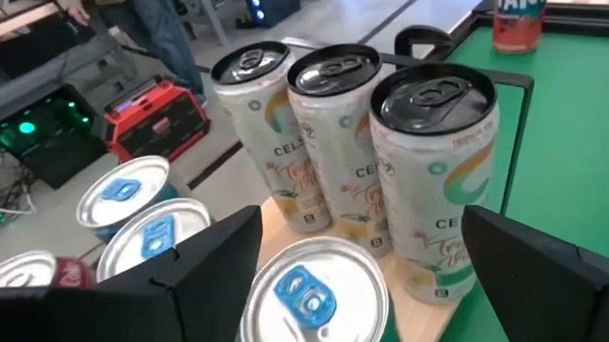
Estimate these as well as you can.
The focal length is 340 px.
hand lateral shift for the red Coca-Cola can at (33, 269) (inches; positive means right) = -6.4
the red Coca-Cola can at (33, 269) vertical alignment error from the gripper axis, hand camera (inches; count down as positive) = 2.1
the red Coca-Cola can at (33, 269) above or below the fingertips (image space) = below
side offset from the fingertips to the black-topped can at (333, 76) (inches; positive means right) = -0.4
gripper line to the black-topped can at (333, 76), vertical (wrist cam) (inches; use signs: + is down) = -1.5
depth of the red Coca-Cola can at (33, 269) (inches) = 6.7
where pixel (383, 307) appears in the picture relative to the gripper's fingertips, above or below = below
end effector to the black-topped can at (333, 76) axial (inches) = 3.5
